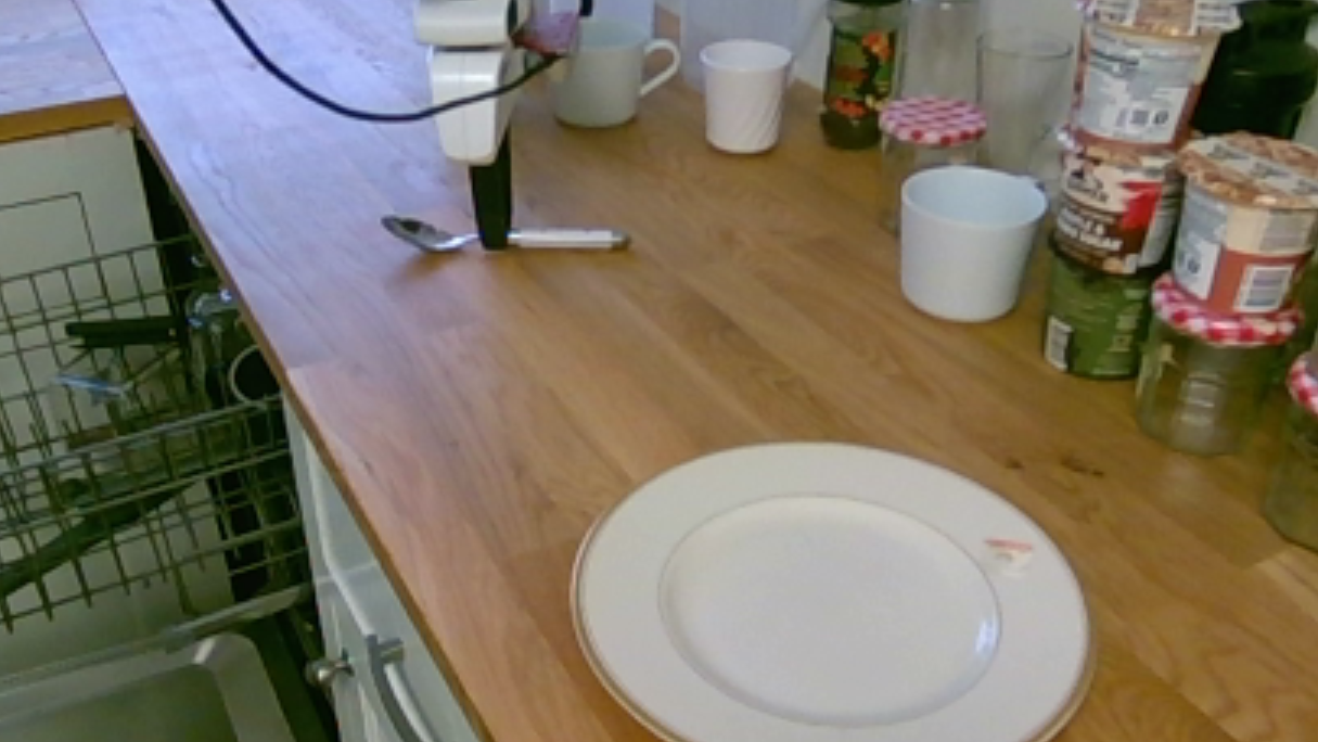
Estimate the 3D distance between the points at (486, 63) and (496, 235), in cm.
15.8
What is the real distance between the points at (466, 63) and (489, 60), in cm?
1.5
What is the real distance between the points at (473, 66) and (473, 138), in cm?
4.8
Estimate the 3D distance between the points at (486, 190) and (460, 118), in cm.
9.2
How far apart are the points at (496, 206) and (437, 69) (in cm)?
13.2
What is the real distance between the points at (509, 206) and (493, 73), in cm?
18.9
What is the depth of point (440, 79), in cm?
84.2
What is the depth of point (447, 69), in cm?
84.1
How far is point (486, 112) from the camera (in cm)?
84.7
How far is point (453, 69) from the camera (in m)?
0.840
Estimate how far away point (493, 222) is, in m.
0.954
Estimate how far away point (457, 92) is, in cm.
84.3
